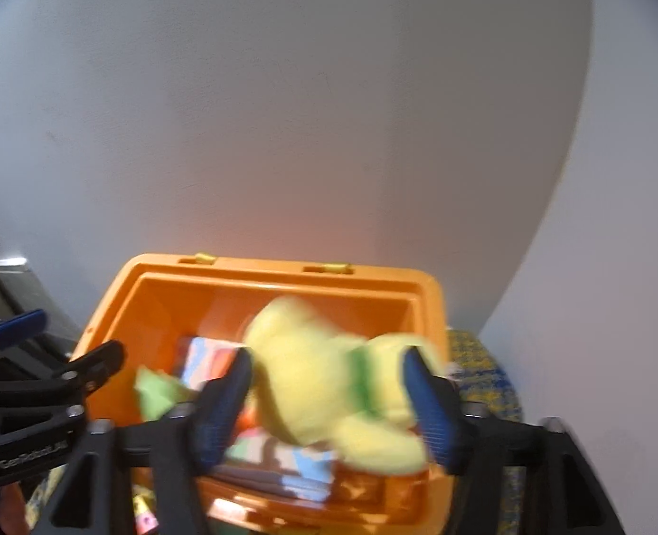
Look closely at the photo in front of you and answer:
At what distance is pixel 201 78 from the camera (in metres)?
0.192

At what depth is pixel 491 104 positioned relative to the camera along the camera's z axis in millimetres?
188

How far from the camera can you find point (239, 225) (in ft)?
0.985

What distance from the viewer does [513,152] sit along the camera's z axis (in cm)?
21.2

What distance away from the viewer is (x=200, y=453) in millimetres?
62

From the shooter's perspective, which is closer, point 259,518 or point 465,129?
point 259,518

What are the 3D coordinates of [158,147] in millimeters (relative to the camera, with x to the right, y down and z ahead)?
(-168, -121, 236)

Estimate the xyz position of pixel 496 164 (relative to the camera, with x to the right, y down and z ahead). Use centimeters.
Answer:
(15.3, -9.5, 22.4)

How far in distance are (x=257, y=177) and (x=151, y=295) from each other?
0.161 metres

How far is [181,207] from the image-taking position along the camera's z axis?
28.7 centimetres

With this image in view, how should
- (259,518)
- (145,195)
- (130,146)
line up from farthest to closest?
(145,195), (130,146), (259,518)

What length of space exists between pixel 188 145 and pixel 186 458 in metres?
0.262

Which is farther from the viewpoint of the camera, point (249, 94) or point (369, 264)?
point (369, 264)

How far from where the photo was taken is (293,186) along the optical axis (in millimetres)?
264

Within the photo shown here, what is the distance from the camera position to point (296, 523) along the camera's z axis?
104 mm

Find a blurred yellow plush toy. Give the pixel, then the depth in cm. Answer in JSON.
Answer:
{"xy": [323, 393], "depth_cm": 11.4}

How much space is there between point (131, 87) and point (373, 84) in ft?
0.723

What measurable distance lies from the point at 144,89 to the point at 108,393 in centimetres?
27.8

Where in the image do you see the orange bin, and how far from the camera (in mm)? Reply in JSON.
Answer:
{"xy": [142, 293], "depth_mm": 248}
